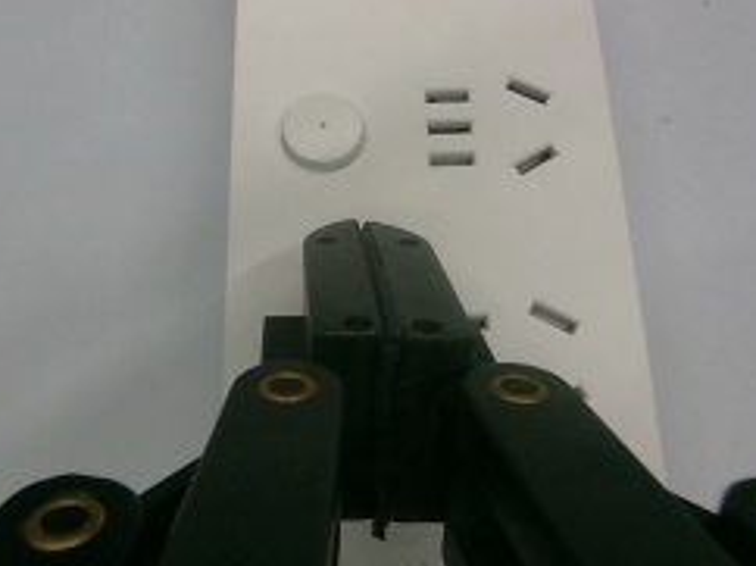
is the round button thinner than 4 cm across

yes

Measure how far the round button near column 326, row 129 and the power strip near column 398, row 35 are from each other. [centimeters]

2.6

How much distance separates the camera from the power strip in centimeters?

13.1

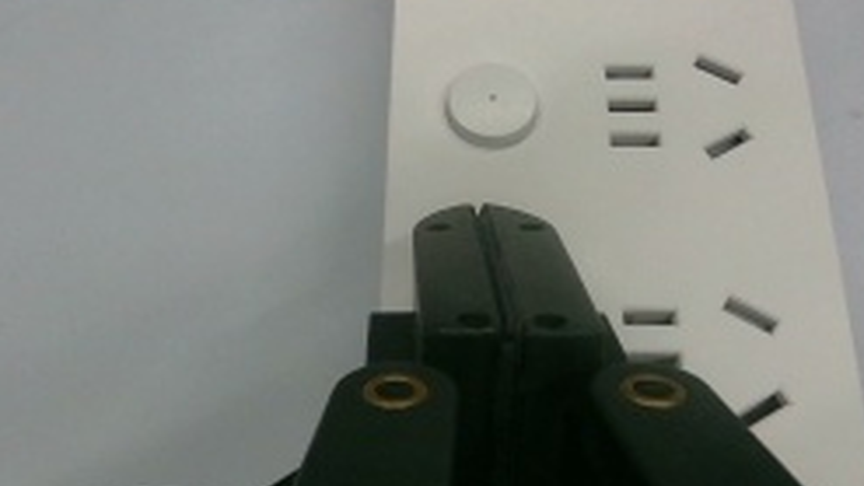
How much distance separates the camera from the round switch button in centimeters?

12.5

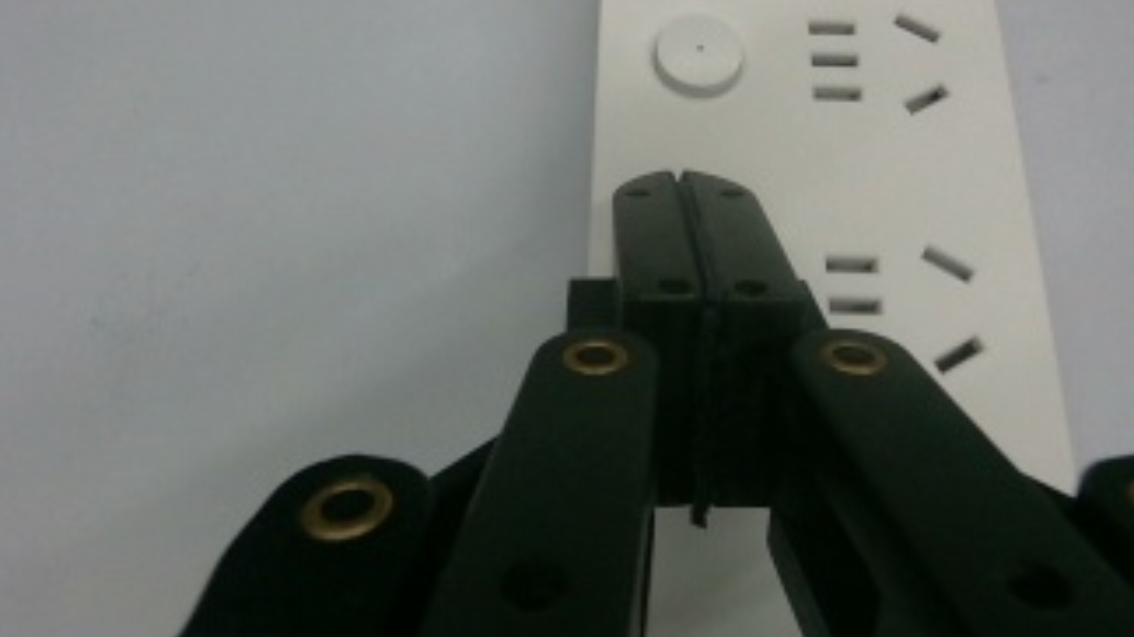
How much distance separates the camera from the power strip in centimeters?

12.4

